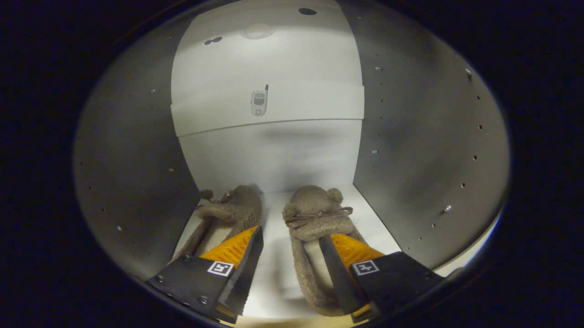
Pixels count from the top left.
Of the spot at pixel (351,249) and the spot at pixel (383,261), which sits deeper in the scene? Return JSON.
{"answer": "spot at pixel (351,249)"}
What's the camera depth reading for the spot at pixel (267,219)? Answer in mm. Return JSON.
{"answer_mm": 232}
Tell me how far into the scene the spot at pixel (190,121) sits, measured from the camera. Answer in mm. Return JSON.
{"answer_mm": 201}
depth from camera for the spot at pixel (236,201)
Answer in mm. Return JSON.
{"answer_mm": 185}
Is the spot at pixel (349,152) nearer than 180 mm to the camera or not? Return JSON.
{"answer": false}
